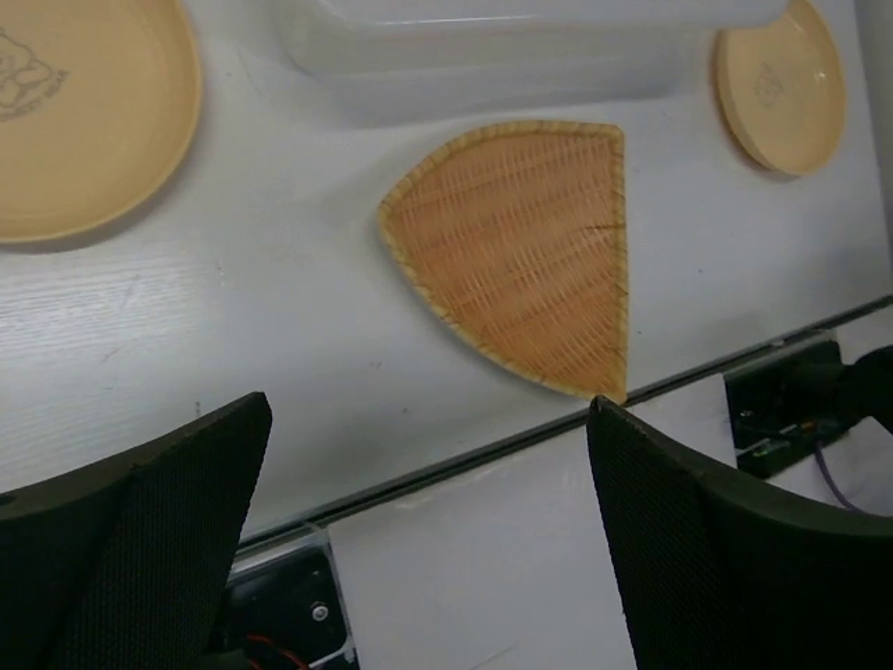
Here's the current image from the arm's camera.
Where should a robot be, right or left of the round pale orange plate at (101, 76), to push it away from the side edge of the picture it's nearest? left
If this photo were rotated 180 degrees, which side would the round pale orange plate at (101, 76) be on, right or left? right
